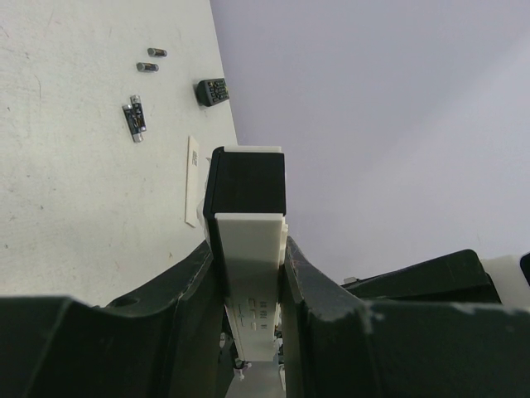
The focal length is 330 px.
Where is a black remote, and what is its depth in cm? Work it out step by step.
Pixel: (210, 91)
Opposite edges: (208, 79), (215, 104)
Span in pixels = √((215 − 208)² + (104 − 79)²) = 26 px
Real span ≈ 4.5 cm
Distance from the camera = focal length × real span / span in pixels = 330 × 4.5 / 26 = 57.1 cm
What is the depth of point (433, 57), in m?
0.72
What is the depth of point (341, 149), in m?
0.79
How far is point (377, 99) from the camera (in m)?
0.76
